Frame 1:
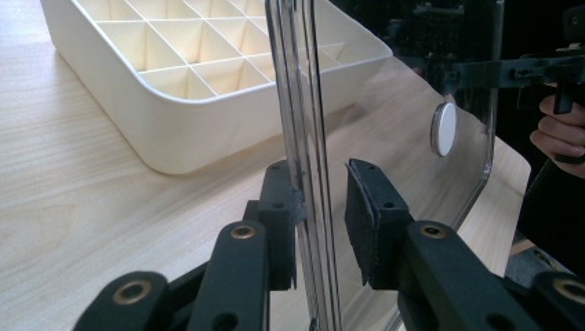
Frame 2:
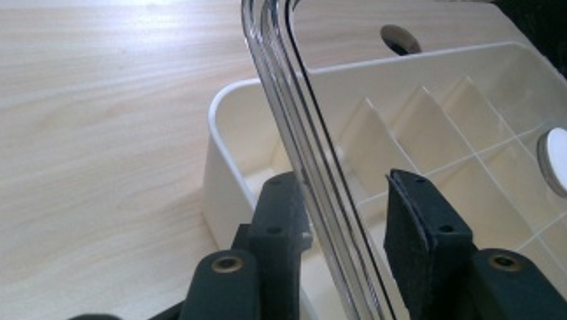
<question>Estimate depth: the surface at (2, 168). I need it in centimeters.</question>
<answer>Depth: 19.9 cm.</answer>
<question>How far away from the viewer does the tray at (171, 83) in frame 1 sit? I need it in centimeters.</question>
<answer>It's 22.7 cm away.</answer>
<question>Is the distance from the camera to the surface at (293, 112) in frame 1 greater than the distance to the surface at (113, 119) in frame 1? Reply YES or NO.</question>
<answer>NO</answer>
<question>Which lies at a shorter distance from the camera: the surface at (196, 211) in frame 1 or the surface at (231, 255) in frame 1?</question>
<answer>The nearer one is the surface at (231, 255) in frame 1.</answer>
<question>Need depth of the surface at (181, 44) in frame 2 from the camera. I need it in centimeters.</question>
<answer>Roughly 28.5 cm.</answer>
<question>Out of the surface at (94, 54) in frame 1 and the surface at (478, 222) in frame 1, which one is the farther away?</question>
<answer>Probably the surface at (478, 222) in frame 1.</answer>
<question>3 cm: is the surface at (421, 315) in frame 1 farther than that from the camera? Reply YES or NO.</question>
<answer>YES</answer>
